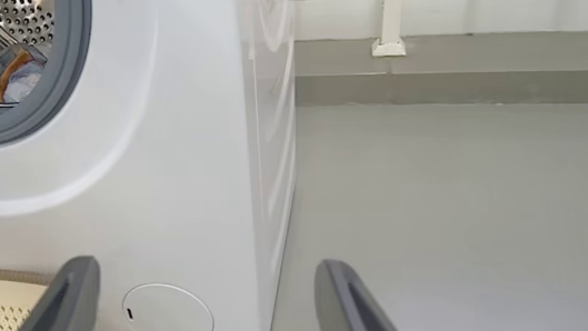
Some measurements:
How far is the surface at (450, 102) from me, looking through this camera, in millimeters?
about 1232 mm
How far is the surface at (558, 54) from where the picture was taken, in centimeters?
about 123.6 cm
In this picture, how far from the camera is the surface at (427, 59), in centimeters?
about 124.6 cm
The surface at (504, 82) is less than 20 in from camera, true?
no
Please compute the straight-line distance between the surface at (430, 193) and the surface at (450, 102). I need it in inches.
about 14.5 in
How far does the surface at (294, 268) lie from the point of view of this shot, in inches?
about 29.8 in
